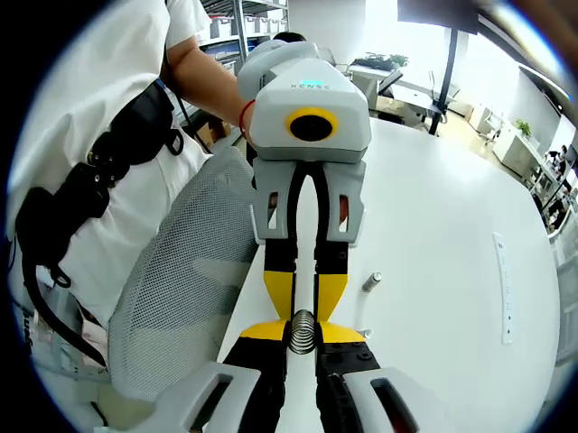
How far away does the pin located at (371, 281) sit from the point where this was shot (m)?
~0.253 meters.
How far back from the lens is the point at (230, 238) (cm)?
~32.2 centimeters.
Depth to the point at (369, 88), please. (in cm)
~146.6 centimeters.
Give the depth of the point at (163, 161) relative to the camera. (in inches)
~6.6 inches.
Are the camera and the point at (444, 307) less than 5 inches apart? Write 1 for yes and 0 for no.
0
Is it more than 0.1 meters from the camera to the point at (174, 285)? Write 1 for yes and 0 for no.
1
